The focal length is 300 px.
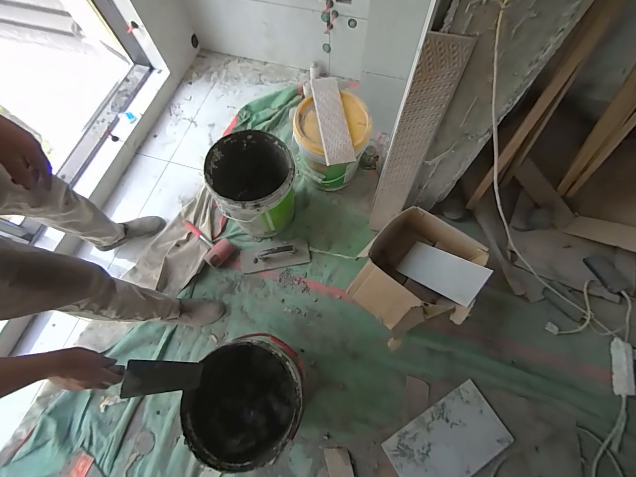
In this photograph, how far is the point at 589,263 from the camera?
1211mm

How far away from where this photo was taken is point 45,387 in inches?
44.97

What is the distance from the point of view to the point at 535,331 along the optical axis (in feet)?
3.77

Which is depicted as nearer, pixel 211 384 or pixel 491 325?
pixel 211 384

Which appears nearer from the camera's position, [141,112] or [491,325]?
[491,325]

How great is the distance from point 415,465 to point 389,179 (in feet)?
3.20

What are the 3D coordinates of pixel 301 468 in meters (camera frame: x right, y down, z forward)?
(-0.057, 0.794, 1.018)

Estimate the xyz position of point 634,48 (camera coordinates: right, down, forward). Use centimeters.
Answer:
(119.7, -71.8, 111.7)

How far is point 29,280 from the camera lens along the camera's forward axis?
61.6cm

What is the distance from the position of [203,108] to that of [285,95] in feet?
1.51

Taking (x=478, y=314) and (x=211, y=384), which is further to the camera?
(x=478, y=314)

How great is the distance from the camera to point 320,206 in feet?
4.48

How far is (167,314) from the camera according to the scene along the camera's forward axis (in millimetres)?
1136

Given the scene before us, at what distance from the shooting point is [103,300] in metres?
0.81

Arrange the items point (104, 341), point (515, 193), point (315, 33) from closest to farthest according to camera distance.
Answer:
point (104, 341) → point (515, 193) → point (315, 33)

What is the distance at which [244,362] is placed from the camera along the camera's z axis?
97.8 cm

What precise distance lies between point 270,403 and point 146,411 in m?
0.59

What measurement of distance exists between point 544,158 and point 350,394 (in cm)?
146.0

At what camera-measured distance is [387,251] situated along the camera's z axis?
1275 millimetres

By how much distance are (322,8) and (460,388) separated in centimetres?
171.1

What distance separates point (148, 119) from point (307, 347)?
4.658 feet

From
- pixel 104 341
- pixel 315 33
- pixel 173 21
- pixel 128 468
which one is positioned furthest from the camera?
pixel 173 21

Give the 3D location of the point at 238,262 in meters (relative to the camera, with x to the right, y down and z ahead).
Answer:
(-0.349, 0.105, 1.296)
